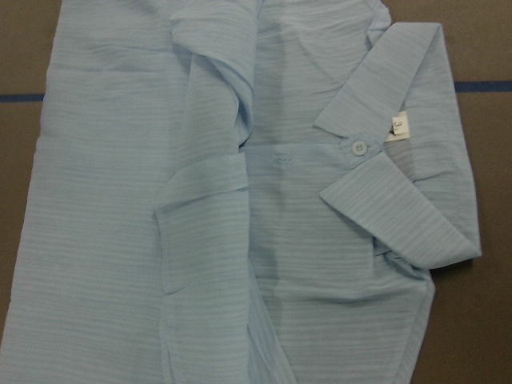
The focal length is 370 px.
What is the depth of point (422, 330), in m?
0.27
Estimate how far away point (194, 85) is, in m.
0.35
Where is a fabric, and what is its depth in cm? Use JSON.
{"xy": [228, 228], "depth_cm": 30.4}
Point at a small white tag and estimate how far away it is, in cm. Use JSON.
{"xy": [398, 132], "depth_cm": 30.7}
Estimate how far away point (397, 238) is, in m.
0.28
